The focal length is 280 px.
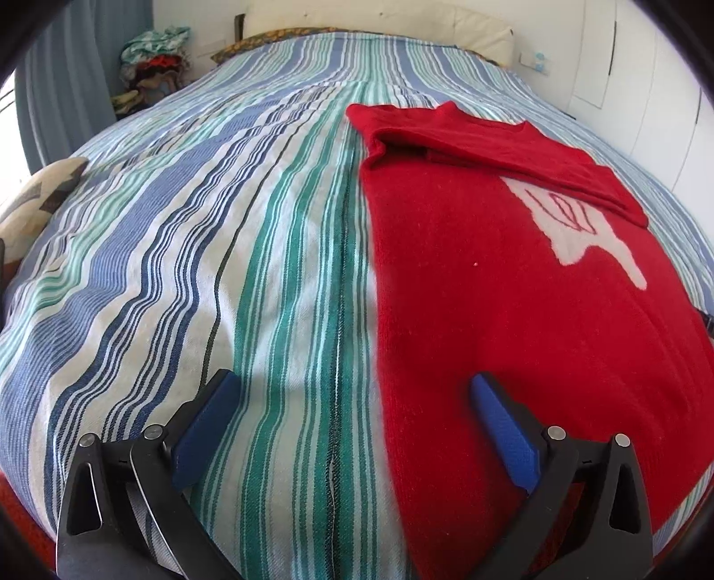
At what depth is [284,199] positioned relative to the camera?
15.8cm

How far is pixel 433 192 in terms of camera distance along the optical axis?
160 mm

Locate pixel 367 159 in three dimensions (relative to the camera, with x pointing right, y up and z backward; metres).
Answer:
(0.009, 0.097, -0.182)

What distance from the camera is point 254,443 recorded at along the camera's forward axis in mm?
74

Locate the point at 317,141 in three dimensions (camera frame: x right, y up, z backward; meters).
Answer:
(-0.034, 0.140, -0.225)

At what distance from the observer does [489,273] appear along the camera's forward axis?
120 millimetres

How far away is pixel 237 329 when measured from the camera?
0.104 metres

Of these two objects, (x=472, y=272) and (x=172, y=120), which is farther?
(x=172, y=120)

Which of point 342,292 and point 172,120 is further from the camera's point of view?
point 172,120

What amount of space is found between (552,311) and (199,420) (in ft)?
0.490

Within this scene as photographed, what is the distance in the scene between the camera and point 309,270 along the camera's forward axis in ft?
0.409

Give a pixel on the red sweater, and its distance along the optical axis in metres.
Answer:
[512,285], 0.116 metres

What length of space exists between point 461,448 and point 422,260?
3.24 inches

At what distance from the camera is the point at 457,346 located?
0.097 meters

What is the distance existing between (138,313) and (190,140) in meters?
0.286

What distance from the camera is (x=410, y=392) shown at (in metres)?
0.085

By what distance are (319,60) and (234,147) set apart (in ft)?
3.684

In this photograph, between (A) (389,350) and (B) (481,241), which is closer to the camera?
(A) (389,350)

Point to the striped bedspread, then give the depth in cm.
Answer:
[178, 249], 13.2 cm
